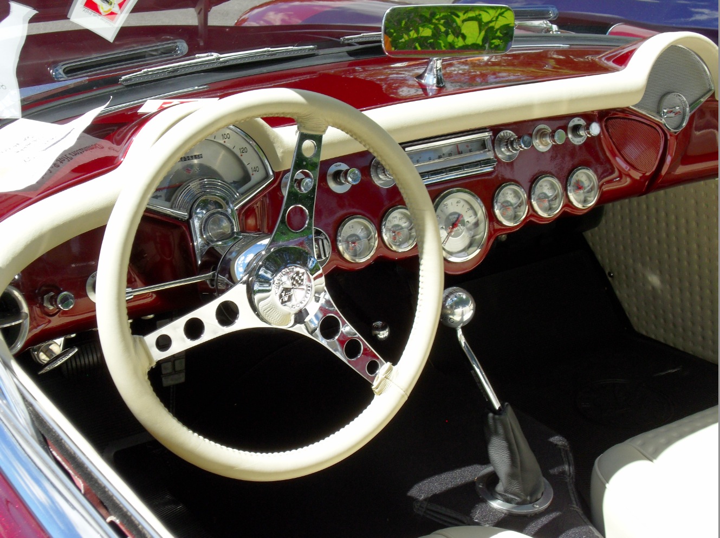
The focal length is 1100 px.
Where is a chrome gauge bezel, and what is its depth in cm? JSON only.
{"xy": [216, 183], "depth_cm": 120.5}
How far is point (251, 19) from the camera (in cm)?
157.6
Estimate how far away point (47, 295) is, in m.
1.137
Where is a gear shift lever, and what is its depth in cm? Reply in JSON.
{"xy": [498, 430], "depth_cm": 149.0}
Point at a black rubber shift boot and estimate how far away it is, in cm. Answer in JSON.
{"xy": [512, 459], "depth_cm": 150.2}
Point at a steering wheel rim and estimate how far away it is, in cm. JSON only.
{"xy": [136, 348], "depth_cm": 102.5}
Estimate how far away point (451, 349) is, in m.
1.927
